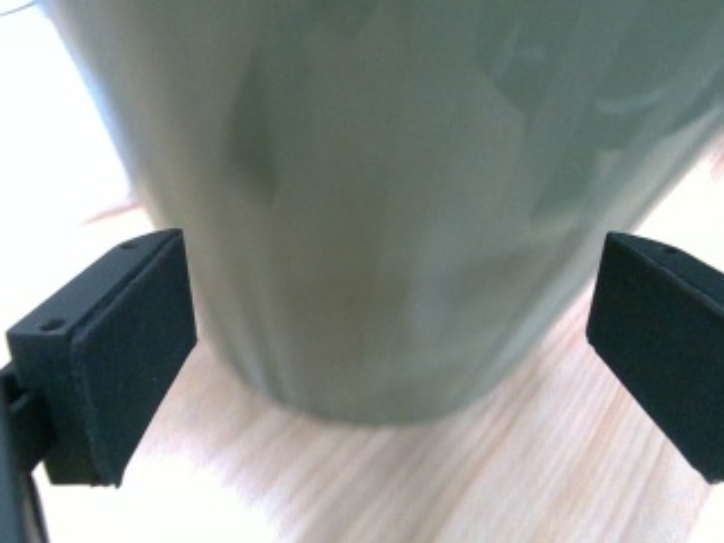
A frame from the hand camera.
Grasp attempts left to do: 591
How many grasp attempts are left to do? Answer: There are 591 grasp attempts left to do.
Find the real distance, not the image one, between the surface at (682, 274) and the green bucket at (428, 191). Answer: 4.4 cm
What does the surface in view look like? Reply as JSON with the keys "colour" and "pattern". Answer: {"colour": "light brown", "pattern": "wood grain"}
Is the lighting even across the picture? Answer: No, parts of the picture are very bright and washed out.
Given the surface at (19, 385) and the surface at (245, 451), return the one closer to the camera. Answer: the surface at (19, 385)
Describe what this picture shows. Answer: A large, smooth grey-green container that narrows toward its base stands on a pale wood-grain surface, with the two black fingers of a gripper on either side of the view.
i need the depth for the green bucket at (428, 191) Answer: 9.1 cm
